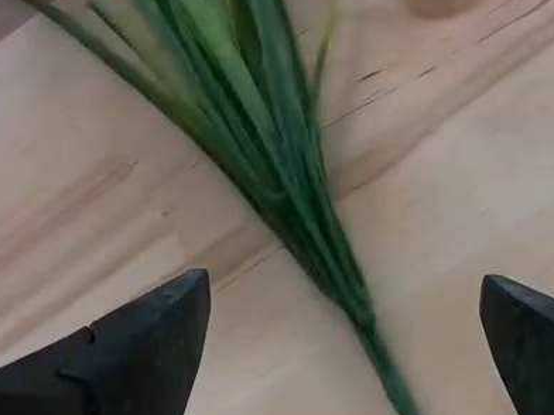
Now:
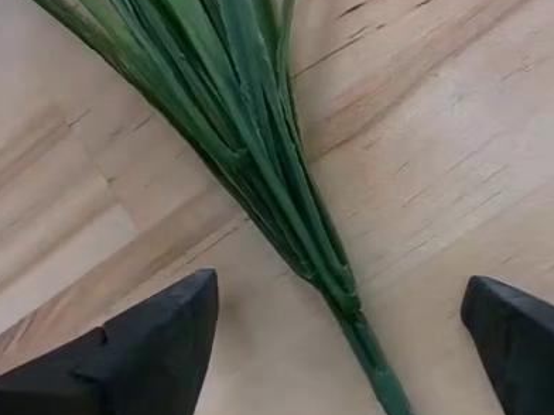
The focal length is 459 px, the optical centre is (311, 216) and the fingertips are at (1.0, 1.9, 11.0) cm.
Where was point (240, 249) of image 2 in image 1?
[274, 272]
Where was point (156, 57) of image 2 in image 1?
[211, 118]
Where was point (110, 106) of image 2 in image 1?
[167, 153]
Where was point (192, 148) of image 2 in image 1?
[237, 189]
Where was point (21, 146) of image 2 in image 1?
[90, 183]
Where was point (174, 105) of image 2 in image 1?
[224, 154]
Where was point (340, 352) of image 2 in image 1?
[357, 361]
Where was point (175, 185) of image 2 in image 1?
[220, 219]
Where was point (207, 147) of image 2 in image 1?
[250, 189]
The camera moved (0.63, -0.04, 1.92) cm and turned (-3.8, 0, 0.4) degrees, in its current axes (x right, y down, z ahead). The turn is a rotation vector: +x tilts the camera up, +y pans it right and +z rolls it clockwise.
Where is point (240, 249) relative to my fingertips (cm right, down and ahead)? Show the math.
Match in image 1: (274, 272)
Lens distortion: small
Corrected for the turn = (274, 272) rotated by (3.8, 0, -0.4) degrees = (275, 242)
Disparity in x = 275 - 240 = 35 px
Pixels from centre = 275 - 311 = -36 px
Depth = (focal length * move right - pixels from centre * move ahead) / disparity = (459 * 0.63 - (-36) * 1.92) / 35 = (289.17 - (-69.12)) / 35 = 358.29 / 35 = 10.2 cm
Right of the camera = (x - centre x) * depth / focal length = (240 - 311) * 10.2 / 459 = -1.6 cm
Down from the camera = (y - centre y) * depth / focal length = (249 - 216) * 10.2 / 459 = 0.7 cm
From the fingertips = (right, down, depth) - fingertips = (-1.6, 0.7, 10.2) - (1.0, 1.9, 11.0) = (-2.6, -1.2, -0.8) cm
Is that point where the fingertips would close? maybe
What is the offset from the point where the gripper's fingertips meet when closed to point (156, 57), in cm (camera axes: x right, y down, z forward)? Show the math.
Match in image 1: (211, 118)
Lens distortion: small
Corrected for the turn = (211, 118) rotated by (3.8, 0, -0.4) degrees = (209, 86)
Disparity in x = 209 - 156 = 53 px
Pixels from centre = 209 - 311 = -102 px
Depth = (focal length * move right - pixels from centre * move ahead) / disparity = (459 * 0.63 - (-102) * 1.92) / 53 = (289.17 - (-195.84)) / 53 = 485.01 / 53 = 9.2 cm
Right of the camera = (x - centre x) * depth / focal length = (156 - 311) * 9.2 / 459 = -3.1 cm
Down from the camera = (y - centre y) * depth / focal length = (57 - 216) * 9.2 / 459 = -3.2 cm
From the fingertips = (right, down, depth) - fingertips = (-3.1, -3.2, 9.2) - (1.0, 1.9, 11.0) = (-4.1, -5.1, -1.8) cm
Is that point where the fingertips would close? no
